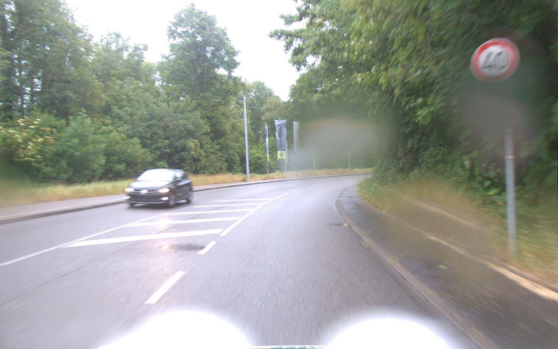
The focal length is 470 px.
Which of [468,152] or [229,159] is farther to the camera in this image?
[229,159]

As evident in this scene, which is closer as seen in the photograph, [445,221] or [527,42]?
[527,42]

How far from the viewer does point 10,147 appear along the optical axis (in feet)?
91.2

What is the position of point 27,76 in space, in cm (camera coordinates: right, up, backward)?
(-1829, 651, -3353)

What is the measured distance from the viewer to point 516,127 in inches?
386

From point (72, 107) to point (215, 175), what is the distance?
1472 centimetres

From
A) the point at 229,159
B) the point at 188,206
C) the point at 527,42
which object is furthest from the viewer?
the point at 229,159

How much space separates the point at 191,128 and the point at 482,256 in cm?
3830

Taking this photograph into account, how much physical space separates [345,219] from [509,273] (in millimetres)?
8719

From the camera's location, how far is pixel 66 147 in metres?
28.9

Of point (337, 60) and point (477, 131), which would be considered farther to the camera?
point (337, 60)

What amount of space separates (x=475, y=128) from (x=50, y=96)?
1289 inches

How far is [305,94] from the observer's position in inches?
945

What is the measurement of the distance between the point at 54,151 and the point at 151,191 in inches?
551

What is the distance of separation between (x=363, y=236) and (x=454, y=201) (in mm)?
3274

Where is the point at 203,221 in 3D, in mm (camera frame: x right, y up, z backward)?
(-2341, -1384, -13639)

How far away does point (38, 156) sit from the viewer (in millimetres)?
28167

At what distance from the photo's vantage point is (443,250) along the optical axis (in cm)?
813

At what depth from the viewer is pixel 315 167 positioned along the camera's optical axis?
7764cm

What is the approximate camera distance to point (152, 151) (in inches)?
1576

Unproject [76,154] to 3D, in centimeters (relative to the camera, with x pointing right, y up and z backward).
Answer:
(-1278, 102, -2892)

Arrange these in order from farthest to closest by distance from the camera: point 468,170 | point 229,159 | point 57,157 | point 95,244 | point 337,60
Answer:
point 229,159
point 57,157
point 337,60
point 468,170
point 95,244

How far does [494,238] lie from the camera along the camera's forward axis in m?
7.26
